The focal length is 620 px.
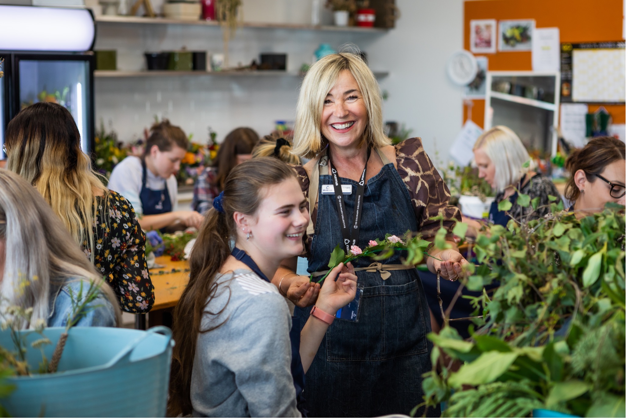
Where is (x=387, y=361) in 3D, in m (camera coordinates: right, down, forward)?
(0.23, 0.46, 1.91)

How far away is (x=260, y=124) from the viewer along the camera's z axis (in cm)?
640

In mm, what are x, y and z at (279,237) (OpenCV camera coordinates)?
(-89, 70, 1578)

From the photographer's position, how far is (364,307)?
74.6 inches

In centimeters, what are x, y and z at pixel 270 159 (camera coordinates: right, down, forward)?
(-12, -13, 166)

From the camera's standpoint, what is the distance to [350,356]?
191cm

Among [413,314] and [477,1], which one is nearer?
[413,314]

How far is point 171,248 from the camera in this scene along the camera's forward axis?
337 centimetres

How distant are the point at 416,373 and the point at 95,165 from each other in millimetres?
3284

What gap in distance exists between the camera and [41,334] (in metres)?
1.01

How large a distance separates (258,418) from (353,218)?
30.2 inches

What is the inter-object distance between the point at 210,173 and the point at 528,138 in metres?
3.41

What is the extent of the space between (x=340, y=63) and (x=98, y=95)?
4.00 meters

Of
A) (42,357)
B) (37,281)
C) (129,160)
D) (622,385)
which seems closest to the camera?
(622,385)

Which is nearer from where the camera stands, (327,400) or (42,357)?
(42,357)

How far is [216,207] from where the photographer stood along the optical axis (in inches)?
66.3

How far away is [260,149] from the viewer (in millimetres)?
2920

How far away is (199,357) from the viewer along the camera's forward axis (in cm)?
144

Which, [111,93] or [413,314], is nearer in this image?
[413,314]

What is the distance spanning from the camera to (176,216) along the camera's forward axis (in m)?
3.67

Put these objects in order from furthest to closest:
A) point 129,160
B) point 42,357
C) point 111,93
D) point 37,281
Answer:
point 111,93 → point 129,160 → point 37,281 → point 42,357

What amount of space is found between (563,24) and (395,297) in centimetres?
474

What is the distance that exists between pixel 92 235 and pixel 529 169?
226 cm
